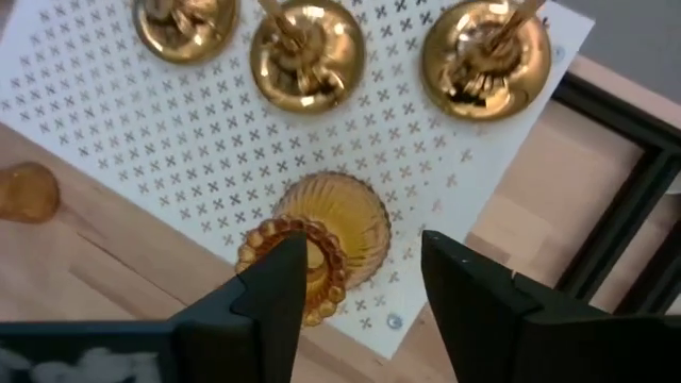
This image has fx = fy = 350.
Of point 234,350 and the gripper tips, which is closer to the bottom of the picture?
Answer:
Point 234,350.
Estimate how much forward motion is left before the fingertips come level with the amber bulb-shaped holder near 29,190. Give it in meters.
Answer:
0.244 m.
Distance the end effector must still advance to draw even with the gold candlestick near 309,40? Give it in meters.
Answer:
0.102 m.
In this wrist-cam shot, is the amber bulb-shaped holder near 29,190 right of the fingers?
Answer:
Nope.
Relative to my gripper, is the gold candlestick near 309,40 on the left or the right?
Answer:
Left.
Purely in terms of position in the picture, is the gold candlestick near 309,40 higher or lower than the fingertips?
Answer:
Higher.
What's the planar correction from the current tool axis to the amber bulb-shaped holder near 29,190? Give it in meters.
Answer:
Left 0.340 m / down 0.073 m.
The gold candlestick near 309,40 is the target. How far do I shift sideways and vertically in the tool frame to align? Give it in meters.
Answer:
Left 0.027 m / up 0.065 m.
